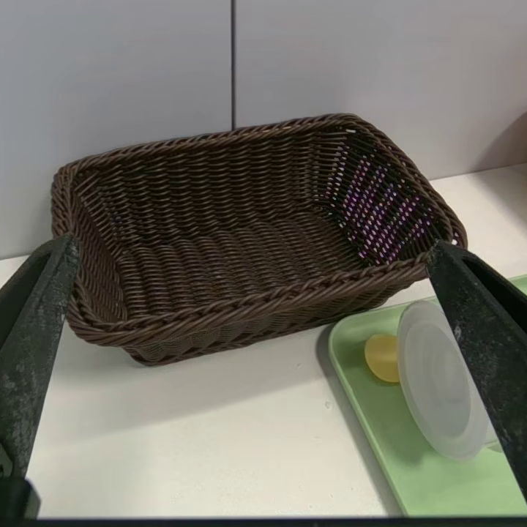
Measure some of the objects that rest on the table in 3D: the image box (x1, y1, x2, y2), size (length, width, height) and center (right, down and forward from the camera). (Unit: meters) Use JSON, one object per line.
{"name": "dark brown wicker basket", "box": [52, 114, 466, 365], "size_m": [0.292, 0.195, 0.107], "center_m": [-0.015, -0.009, 0.408]}

